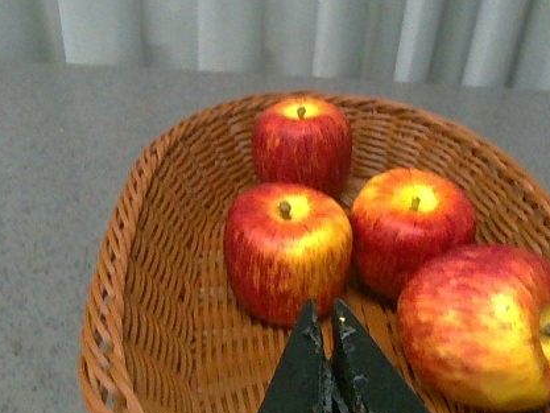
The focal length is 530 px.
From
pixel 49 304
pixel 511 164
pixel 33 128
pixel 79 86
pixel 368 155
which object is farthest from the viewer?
pixel 79 86

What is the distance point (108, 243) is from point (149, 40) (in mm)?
492

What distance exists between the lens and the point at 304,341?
0.081 metres

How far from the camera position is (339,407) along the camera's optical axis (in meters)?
0.079

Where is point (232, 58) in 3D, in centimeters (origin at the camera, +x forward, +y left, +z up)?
(64.9, 5.3, 18.3)

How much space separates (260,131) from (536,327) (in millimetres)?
202

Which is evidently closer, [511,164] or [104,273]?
[104,273]

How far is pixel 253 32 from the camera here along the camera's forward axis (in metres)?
0.635

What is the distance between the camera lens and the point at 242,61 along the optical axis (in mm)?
654

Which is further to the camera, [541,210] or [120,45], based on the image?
[120,45]

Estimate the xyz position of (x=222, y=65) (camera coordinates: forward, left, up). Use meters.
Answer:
(0.651, 0.066, 0.176)

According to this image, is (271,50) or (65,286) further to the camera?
(271,50)

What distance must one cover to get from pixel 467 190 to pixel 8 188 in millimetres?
345

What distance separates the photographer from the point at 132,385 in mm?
185

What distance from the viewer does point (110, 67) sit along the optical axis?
655 mm

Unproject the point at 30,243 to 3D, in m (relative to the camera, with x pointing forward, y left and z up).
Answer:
(0.356, 0.167, -0.025)

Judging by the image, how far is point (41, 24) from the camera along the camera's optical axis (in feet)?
2.190

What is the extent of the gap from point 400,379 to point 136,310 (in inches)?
6.98

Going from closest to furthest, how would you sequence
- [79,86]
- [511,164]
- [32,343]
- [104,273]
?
[104,273]
[32,343]
[511,164]
[79,86]

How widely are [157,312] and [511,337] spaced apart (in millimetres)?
156

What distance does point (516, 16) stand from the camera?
0.598 m

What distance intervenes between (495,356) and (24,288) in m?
0.264

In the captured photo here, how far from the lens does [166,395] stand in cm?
21.8
